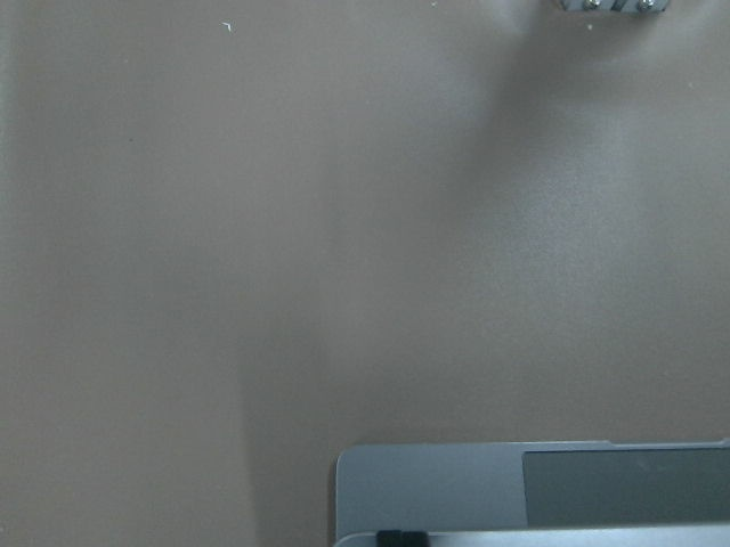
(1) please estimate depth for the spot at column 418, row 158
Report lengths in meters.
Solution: about 0.294 meters
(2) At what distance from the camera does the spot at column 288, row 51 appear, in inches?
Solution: about 12.2 inches
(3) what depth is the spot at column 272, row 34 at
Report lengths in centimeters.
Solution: about 31.4 centimeters
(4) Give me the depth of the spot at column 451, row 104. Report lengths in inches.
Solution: about 11.9 inches
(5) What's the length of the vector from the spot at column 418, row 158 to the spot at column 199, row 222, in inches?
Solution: about 4.9 inches
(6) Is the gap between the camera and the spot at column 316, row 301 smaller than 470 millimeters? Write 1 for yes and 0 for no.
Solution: 1
